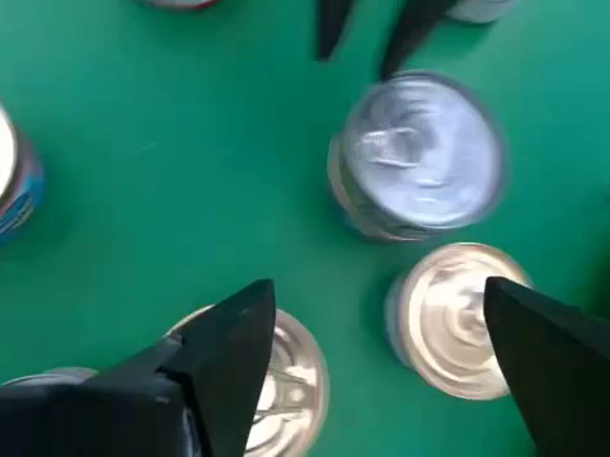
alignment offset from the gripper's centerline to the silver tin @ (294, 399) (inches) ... left: 1.3, down: 3.8
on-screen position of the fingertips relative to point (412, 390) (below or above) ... above
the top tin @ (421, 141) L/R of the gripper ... right
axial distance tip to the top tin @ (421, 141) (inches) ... 4.3
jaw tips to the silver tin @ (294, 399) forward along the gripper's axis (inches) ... 2.6
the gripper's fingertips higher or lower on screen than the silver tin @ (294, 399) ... higher
